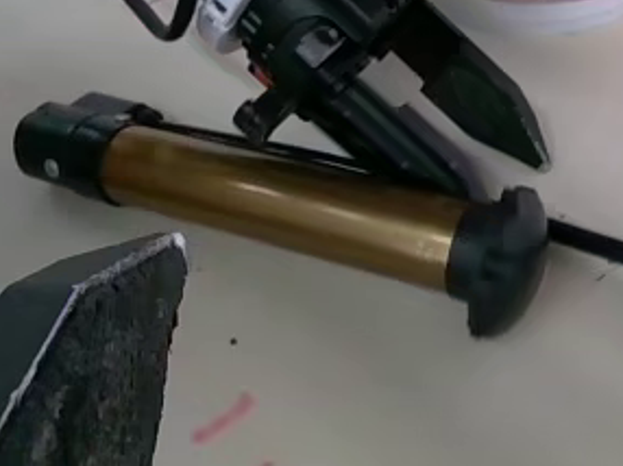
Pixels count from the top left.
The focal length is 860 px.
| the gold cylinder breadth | 26 mm |
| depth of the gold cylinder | 261 mm |
